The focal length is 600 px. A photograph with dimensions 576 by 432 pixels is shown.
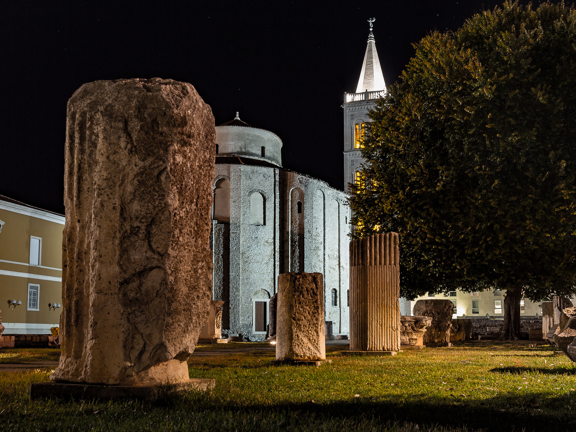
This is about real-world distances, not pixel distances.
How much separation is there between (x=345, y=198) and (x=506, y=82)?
25.4m

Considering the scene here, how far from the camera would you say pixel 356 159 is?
49.4 meters

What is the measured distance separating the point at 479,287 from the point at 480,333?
17.1 meters

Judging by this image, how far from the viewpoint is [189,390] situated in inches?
196

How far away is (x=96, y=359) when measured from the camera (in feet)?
15.7

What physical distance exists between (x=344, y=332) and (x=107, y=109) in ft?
120

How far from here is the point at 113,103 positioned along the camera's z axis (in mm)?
5005

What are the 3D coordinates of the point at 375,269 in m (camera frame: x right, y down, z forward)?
(1.89, 1.15, 12.85)

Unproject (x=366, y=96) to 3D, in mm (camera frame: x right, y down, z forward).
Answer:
(6564, -9956, 49929)

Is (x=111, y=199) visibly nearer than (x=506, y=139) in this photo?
Yes

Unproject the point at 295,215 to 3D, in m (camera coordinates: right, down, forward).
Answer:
(0.50, -0.06, 37.56)

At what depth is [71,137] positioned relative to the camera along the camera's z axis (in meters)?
5.21

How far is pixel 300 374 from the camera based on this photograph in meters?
7.70

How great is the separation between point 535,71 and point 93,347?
46.9 ft

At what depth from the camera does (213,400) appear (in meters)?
4.73

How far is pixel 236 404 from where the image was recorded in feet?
15.3

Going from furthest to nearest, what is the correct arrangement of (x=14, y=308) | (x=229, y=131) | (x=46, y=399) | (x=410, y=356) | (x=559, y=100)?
1. (x=229, y=131)
2. (x=14, y=308)
3. (x=559, y=100)
4. (x=410, y=356)
5. (x=46, y=399)

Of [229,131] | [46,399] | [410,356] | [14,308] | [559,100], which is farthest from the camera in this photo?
[229,131]

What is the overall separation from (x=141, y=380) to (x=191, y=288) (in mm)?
848

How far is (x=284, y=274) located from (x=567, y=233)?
1014cm

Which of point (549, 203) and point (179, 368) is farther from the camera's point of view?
point (549, 203)

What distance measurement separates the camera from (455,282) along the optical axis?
1850 centimetres

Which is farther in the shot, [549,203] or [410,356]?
[549,203]
